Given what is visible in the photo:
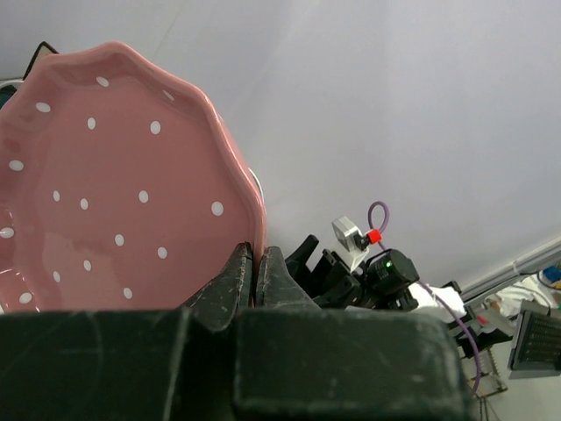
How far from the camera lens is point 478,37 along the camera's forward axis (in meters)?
0.71

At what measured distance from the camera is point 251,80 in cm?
86.1

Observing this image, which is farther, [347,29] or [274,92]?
[274,92]

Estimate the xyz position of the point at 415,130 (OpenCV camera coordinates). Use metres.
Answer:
(0.337, -0.199, 0.814)

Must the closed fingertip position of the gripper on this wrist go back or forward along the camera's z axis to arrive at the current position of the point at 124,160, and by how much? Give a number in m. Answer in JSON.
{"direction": "forward", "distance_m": 0.026}

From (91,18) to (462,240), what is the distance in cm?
98.3

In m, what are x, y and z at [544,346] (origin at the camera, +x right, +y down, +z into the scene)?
(0.696, 0.341, 0.875)

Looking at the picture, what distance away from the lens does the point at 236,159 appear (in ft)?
0.49

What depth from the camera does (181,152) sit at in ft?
0.53

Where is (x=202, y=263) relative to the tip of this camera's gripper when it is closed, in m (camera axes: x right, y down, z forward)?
(-0.029, 0.007, 0.013)

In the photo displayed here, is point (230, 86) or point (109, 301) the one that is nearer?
point (109, 301)

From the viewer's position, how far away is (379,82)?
78.9 centimetres

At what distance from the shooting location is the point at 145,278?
6.88 inches

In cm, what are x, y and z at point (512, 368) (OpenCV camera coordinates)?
(60.0, 39.0, 85.7)

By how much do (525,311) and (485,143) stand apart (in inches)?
16.87

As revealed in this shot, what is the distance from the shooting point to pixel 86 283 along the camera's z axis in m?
0.19

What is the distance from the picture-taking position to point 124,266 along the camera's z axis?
0.18 metres

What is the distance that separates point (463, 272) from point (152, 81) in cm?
99.9

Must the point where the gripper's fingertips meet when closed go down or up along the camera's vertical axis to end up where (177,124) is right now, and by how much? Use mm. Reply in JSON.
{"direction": "up", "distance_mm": 59}

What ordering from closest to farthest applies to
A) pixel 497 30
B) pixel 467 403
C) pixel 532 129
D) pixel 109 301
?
pixel 467 403
pixel 109 301
pixel 497 30
pixel 532 129

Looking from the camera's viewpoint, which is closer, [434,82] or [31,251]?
[31,251]

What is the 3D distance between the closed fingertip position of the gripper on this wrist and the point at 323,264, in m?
0.42

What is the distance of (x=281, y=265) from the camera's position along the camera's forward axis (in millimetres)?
116

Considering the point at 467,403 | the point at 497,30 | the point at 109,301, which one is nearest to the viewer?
the point at 467,403

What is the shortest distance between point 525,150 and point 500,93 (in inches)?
5.73

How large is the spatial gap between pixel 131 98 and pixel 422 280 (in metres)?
0.98

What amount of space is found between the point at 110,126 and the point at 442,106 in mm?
788
